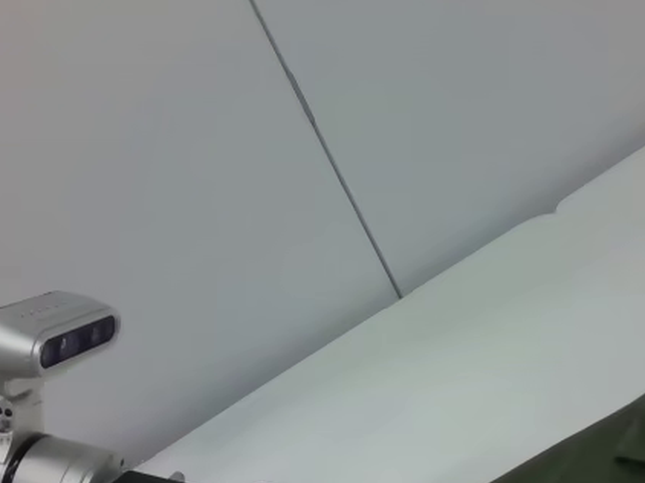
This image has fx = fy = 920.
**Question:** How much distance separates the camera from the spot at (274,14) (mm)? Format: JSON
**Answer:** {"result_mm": 805}

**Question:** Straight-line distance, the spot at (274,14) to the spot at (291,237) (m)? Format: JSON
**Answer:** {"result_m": 0.195}

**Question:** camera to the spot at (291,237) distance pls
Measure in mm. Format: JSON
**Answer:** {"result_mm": 845}

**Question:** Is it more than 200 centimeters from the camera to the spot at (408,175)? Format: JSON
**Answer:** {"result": false}

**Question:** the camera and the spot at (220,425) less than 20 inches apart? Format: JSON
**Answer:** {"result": false}

